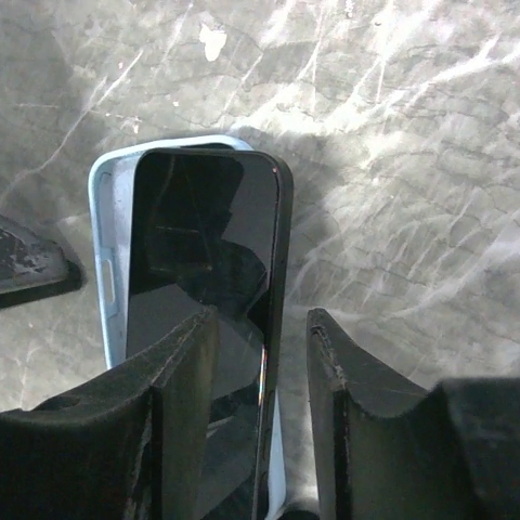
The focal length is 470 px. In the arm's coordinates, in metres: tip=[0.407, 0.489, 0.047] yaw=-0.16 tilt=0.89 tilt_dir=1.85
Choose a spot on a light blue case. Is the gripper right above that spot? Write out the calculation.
Light blue case: pixel (111, 181)
Going straight down, the gripper lands at: (275, 311)
Offset right in the picture ~ -0.090 m
Offset up in the picture ~ 0.047 m
Picture right, in the arm's axes = (cos(yaw), sin(yaw)) = (cos(-0.16), sin(-0.16)) = (0.987, -0.159)
Picture up, in the arm's axes = (-sin(yaw), cos(yaw)) = (0.159, 0.987)
Move = offset right * picture right + offset up * picture up = -0.090 * (0.987, -0.159) + 0.047 * (0.159, 0.987) = (-0.081, 0.061) m
New position = tip + move = (0.407, 0.489) + (-0.081, 0.061) = (0.326, 0.550) m
Distance to move = sqrt((-0.081)**2 + 0.061**2) = 0.101 m
Lined up (within 0.02 m)? 0.101 >= 0.02, so no
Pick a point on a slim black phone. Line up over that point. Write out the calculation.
Slim black phone: pixel (212, 195)
Going straight down, the gripper lands at: (275, 311)
Offset right in the picture ~ -0.023 m
Offset up in the picture ~ 0.039 m
Picture right, in the arm's axes = (cos(yaw), sin(yaw)) = (cos(-0.16), sin(-0.16)) = (0.987, -0.159)
Picture up, in the arm's axes = (-sin(yaw), cos(yaw)) = (0.159, 0.987)
Move = offset right * picture right + offset up * picture up = -0.023 * (0.987, -0.159) + 0.039 * (0.159, 0.987) = (-0.017, 0.042) m
New position = tip + move = (0.407, 0.489) + (-0.017, 0.042) = (0.390, 0.531) m
Distance to move = sqrt((-0.017)**2 + 0.042**2) = 0.045 m
Lined up already (within 0.02 m)? 0.045 >= 0.02, so no
